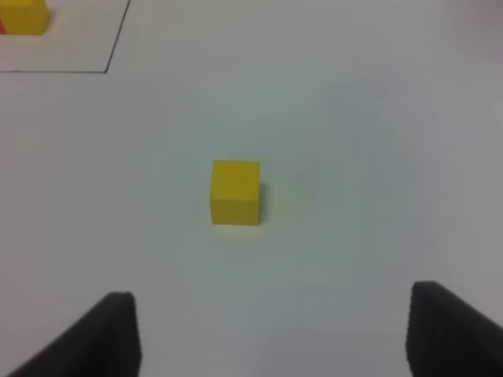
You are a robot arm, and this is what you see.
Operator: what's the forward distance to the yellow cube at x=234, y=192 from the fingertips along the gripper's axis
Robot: 253 millimetres from the fingertips.
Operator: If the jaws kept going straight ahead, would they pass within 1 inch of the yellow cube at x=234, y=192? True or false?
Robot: false
